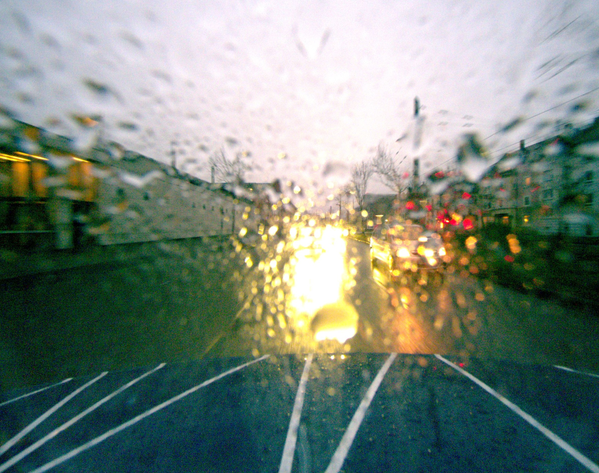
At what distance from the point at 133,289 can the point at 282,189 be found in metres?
37.0

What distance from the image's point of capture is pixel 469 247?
15.8m

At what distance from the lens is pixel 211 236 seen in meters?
30.0

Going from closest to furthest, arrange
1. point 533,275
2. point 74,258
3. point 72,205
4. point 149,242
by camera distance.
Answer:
point 533,275
point 74,258
point 72,205
point 149,242

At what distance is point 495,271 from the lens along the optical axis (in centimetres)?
742

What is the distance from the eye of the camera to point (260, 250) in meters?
17.1

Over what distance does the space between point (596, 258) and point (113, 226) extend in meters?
25.2

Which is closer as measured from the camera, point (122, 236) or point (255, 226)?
point (122, 236)

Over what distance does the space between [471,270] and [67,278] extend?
12.3 m

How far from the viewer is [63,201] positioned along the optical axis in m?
12.6

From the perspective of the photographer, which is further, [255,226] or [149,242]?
[255,226]

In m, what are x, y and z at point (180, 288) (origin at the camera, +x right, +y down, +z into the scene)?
(-3.07, 1.35, 6.63)

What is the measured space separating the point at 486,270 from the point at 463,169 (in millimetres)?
25414

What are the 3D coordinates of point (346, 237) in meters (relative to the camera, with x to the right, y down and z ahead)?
(6.80, 0.05, 34.81)

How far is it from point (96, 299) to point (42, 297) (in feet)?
3.68

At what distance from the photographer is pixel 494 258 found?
1047 centimetres

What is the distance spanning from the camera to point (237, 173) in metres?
16.5

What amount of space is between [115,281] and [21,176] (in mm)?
14036

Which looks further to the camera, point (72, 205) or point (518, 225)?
point (518, 225)

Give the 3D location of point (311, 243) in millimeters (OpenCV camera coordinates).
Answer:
(782, 448, 15198)

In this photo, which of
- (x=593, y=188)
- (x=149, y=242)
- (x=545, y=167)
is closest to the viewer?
(x=149, y=242)

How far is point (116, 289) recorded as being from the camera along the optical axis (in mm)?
6454

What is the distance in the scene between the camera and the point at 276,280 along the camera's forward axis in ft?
25.9
